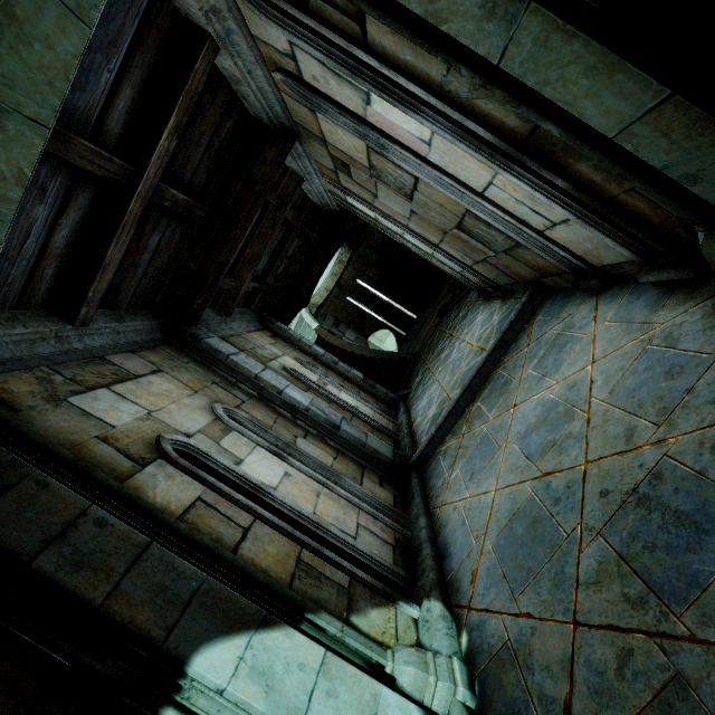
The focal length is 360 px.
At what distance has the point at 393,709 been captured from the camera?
74.5 inches

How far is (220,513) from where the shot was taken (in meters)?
2.65

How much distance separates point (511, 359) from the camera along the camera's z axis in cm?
444

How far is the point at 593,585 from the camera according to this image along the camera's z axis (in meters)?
1.83

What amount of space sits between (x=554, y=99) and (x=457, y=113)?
788 millimetres

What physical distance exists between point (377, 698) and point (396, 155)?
4.12 meters

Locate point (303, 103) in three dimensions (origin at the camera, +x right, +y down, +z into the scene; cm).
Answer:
(-54, -255, 358)

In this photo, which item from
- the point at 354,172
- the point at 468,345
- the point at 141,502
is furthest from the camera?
the point at 468,345

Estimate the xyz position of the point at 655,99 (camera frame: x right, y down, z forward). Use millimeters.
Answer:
(1126, -974, 1353)

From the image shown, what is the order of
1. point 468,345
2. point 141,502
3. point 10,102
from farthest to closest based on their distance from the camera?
point 468,345
point 141,502
point 10,102

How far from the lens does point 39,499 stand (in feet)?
6.05

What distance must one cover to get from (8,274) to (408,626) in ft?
13.8

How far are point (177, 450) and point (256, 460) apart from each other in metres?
0.75

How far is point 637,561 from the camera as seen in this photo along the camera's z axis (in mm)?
1709

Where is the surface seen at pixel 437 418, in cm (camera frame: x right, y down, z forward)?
(129, 98, 576)

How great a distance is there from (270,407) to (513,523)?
3182 mm

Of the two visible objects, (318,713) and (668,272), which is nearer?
(318,713)

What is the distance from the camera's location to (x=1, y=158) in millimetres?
1719

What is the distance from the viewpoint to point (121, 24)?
2.60 meters

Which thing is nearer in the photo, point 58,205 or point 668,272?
point 668,272

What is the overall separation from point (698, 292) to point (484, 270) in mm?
3513

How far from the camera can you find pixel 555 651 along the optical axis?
1.82 m

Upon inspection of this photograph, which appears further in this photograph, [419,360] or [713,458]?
[419,360]
